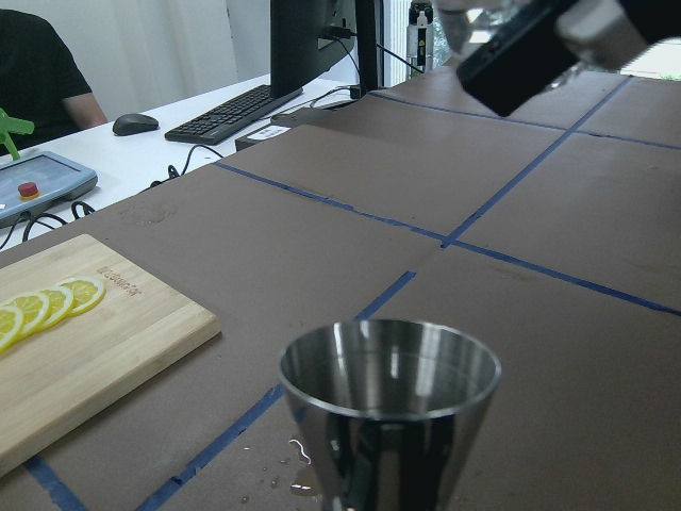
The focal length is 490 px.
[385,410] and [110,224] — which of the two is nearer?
[385,410]

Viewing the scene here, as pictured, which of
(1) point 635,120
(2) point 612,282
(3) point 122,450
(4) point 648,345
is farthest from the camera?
(1) point 635,120

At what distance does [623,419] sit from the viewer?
32.6 centimetres

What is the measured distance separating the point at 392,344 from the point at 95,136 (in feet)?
4.17

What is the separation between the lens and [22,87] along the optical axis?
125.8 centimetres

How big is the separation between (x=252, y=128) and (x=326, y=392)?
114.2 centimetres

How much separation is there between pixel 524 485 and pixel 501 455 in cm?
2.2

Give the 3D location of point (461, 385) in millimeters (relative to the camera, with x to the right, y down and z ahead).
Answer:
(29, 31, 121)

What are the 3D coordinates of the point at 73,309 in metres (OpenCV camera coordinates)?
(-0.229, 0.044, 0.423)

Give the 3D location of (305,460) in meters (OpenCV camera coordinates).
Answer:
(-0.022, 0.128, 0.314)

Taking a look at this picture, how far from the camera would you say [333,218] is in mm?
581

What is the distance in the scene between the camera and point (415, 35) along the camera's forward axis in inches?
48.77

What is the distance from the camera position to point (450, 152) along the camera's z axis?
733 millimetres

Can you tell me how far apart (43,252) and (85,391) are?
0.762 feet

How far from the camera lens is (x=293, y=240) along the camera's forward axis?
1.784 ft

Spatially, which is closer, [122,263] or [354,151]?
[122,263]

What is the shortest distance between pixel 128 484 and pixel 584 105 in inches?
35.96

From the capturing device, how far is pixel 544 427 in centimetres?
32.5

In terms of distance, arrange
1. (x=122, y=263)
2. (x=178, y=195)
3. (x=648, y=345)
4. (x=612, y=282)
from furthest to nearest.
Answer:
(x=178, y=195), (x=122, y=263), (x=612, y=282), (x=648, y=345)

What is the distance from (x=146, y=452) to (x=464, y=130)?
2.215ft

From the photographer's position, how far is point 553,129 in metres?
0.79

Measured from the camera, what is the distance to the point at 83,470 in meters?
0.32

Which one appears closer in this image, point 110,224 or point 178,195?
point 110,224
